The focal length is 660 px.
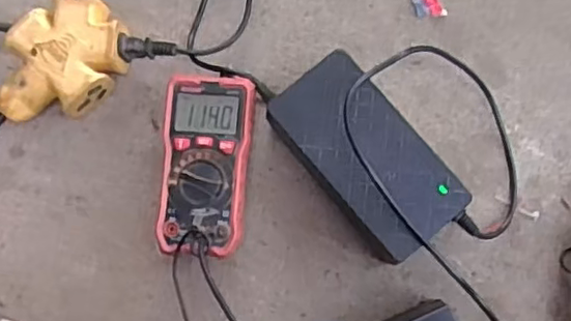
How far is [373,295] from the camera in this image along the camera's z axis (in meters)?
0.522

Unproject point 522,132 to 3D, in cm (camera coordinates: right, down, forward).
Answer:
(19.7, -2.4, 53.7)

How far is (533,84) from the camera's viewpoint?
540mm

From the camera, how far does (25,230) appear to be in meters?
0.547

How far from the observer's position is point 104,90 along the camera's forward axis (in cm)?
54.2

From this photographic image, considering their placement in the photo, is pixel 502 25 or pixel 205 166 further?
pixel 502 25

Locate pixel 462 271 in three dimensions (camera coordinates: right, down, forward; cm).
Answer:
(14.3, 9.0, 52.3)

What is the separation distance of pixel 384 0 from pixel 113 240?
303mm

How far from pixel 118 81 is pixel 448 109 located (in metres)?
0.277

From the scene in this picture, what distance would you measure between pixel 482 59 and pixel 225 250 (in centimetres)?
26.5

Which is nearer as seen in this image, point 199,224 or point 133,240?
point 199,224

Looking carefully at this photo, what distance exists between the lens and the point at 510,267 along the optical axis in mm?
521

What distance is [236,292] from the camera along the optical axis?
528mm

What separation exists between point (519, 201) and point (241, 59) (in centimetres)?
25.7

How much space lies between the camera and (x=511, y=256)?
1.721ft

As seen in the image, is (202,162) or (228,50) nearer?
(202,162)

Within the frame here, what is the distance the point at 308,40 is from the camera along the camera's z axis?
22.00 inches

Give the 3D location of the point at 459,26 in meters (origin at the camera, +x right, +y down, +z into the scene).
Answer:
(0.148, -0.114, 0.553)

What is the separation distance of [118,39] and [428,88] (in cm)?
25.6

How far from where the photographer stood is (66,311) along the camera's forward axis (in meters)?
0.534

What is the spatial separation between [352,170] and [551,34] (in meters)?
0.221
